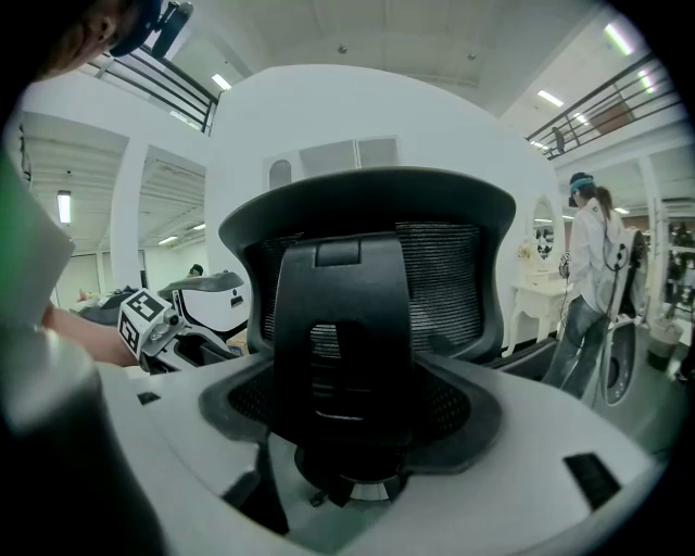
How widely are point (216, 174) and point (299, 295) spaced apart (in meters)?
2.220

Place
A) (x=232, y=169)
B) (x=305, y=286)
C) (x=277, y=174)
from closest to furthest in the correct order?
(x=305, y=286) < (x=277, y=174) < (x=232, y=169)

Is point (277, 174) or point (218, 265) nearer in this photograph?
point (277, 174)

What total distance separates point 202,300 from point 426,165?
1.834 metres

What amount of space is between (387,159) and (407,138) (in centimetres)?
22.8

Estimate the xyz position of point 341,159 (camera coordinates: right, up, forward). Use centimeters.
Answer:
(-4.4, 82.1, 104.1)

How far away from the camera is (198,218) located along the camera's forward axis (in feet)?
10.502

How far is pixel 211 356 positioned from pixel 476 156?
1806 mm

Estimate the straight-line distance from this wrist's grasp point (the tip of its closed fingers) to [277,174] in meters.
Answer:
1.332

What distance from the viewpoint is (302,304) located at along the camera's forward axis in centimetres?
9.2

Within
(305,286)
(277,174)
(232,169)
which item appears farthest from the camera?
(232,169)

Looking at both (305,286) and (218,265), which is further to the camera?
(218,265)

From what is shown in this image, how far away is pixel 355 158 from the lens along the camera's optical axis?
100.3cm

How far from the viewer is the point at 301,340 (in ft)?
0.289

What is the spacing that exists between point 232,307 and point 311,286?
1345mm

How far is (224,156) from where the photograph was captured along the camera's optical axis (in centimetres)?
132.0

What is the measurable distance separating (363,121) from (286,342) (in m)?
1.468

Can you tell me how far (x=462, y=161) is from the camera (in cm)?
97.5

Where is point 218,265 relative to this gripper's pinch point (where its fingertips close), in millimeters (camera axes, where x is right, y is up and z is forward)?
(-1359, 134, 1372)

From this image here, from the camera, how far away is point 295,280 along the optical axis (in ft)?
0.315

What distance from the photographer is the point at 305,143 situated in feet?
3.529

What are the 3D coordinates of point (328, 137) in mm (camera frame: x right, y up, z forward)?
(-144, 1026, 1027)

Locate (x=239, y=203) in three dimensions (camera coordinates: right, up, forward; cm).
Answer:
(-101.9, 65.6, 131.5)

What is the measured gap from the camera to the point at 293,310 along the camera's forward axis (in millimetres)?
92
